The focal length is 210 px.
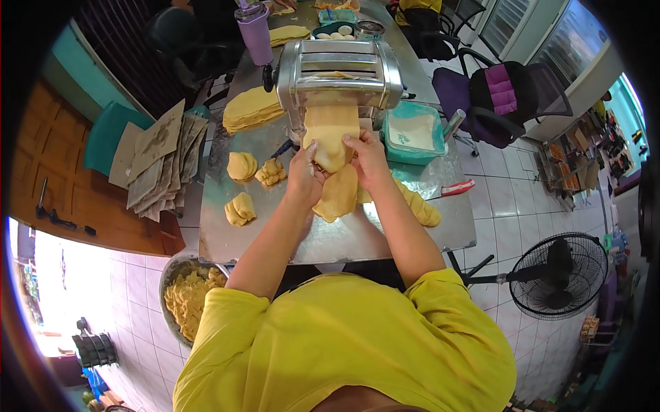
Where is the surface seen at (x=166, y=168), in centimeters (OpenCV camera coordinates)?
(-61.1, -14.4, 58.6)

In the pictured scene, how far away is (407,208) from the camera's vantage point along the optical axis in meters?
0.35

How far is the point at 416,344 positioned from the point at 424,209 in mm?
323

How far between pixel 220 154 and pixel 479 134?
1.07 m

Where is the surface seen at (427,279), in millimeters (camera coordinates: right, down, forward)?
(149, 114, 297)

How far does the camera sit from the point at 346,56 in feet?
1.08

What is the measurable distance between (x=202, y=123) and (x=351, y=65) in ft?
2.39

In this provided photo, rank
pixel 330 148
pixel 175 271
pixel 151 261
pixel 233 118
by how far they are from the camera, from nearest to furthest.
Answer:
pixel 330 148
pixel 233 118
pixel 175 271
pixel 151 261

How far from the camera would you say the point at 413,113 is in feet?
1.57

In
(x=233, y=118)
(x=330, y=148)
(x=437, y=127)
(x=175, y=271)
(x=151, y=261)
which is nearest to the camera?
(x=330, y=148)

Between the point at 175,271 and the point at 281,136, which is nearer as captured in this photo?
the point at 281,136

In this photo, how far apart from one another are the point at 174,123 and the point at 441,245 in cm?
102.1

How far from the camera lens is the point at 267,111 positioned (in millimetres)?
520

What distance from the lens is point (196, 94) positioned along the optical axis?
1.27 meters

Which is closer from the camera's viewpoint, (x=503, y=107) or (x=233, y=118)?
(x=233, y=118)

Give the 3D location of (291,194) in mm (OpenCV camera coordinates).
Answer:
(-67, -22, 336)

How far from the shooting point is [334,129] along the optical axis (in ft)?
1.22

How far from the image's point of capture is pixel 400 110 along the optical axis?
1.549 feet

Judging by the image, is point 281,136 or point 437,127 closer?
point 437,127

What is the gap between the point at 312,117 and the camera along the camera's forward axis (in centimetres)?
37.2

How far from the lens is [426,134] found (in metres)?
0.49

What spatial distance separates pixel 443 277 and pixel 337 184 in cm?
28.6

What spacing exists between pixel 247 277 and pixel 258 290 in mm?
28
